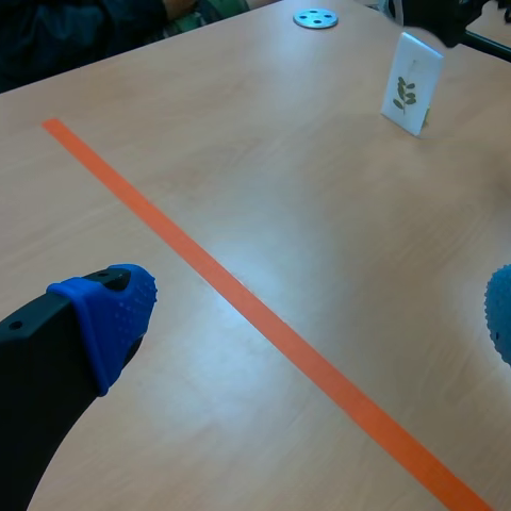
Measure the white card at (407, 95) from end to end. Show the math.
Actual size ~ 9.1 cm
Edge pixels: (398, 125), (424, 42)
Apparent size = sqrt((424 - 398)**2 + (125 - 42)**2) = 87 px
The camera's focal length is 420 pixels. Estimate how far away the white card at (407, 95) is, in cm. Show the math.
Distance from the camera = focal length * actual size / apparent size = 420 * 9.1 / 87 = 43.9 cm
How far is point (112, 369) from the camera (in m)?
0.093
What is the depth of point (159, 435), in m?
0.274
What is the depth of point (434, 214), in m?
0.412
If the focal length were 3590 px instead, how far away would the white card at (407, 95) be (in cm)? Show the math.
Distance from the camera = focal length * actual size / apparent size = 3590 * 9.1 / 87 = 375.5 cm
